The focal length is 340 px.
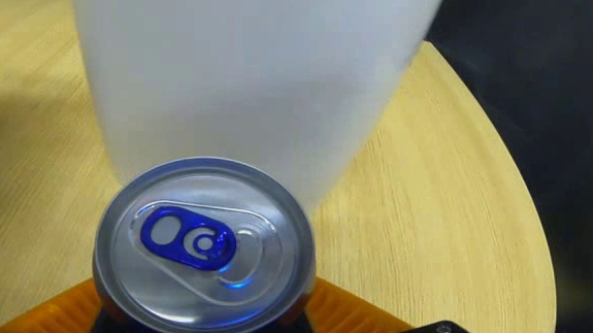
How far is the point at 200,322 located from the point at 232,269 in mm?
21

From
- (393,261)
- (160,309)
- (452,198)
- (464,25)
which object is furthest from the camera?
(464,25)

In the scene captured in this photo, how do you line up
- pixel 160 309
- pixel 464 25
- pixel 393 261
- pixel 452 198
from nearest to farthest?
pixel 160 309, pixel 393 261, pixel 452 198, pixel 464 25

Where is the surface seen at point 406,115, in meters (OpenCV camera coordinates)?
(0.143, -0.066, 0.399)

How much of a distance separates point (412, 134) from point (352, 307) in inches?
11.57

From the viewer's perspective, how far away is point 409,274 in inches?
9.41

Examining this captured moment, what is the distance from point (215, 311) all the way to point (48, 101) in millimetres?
305

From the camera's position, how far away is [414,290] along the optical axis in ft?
0.756

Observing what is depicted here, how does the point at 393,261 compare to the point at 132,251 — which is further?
the point at 393,261

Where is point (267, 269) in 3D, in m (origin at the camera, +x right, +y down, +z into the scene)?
(-0.007, 0.036, 0.097)

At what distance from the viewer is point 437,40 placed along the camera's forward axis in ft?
2.013

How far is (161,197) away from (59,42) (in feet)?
1.373

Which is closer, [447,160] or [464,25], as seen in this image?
[447,160]

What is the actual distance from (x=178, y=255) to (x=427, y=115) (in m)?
0.400

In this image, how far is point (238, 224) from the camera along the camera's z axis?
0.099 meters

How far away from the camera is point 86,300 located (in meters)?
0.099

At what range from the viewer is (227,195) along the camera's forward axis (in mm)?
102

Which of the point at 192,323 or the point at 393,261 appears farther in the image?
the point at 393,261

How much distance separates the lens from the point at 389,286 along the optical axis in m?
0.228

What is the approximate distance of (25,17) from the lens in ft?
1.226

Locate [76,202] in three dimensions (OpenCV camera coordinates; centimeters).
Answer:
(-15.4, 3.4, 19.9)

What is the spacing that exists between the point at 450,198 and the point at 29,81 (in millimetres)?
477

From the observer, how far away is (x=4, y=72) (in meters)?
0.269
